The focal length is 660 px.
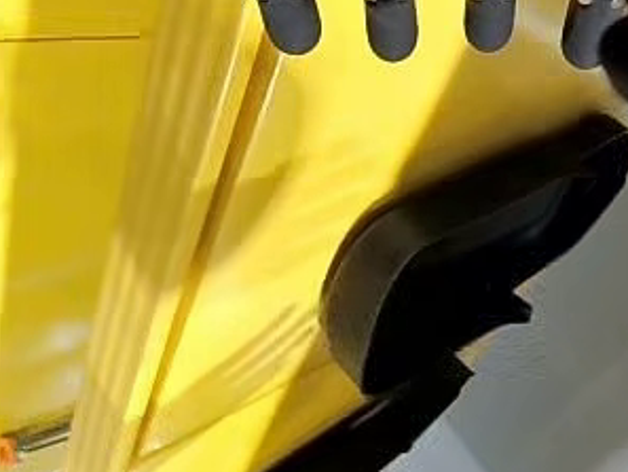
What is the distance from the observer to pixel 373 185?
314 millimetres

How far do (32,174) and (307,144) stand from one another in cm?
54.0

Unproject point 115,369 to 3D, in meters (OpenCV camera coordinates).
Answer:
(-0.093, 0.063, 0.347)

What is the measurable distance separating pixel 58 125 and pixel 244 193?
0.50m

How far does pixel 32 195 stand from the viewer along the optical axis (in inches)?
29.28

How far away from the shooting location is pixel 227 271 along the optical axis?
0.30 meters

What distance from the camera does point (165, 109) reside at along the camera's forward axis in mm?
250

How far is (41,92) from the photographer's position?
2.177 feet

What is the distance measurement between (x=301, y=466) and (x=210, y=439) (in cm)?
13.4

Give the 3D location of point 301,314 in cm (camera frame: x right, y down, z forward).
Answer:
(-0.6, 4.3, 37.5)

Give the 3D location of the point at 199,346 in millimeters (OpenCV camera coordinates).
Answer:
(-53, 52, 337)

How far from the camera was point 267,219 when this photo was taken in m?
0.29

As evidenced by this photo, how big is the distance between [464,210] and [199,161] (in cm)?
14.9

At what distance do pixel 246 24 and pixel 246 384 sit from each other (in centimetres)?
24.5

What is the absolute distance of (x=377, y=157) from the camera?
298mm

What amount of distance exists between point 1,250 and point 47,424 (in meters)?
0.37

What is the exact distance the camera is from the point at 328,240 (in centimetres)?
32.9

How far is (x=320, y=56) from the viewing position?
0.748 ft
